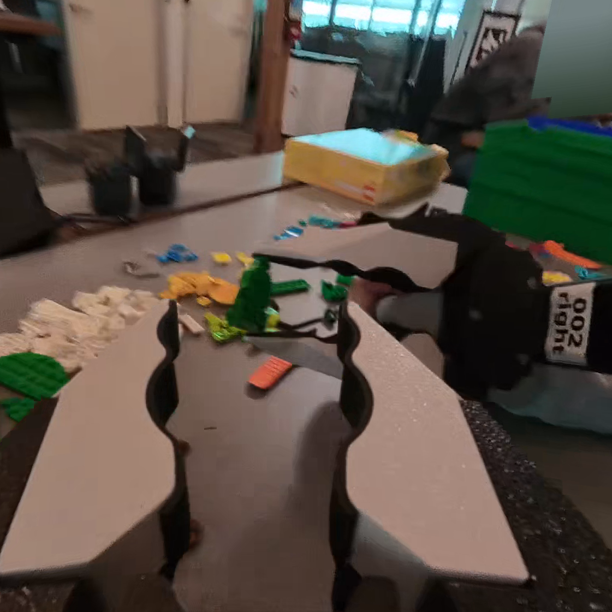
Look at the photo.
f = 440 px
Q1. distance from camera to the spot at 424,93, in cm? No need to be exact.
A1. 236 cm.

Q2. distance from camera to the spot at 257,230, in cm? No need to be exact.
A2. 56 cm.

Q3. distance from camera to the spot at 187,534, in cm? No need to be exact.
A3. 7 cm.

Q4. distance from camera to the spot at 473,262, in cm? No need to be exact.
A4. 23 cm.

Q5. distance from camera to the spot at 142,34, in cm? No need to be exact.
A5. 412 cm.

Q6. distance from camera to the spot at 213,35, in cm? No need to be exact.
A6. 474 cm.

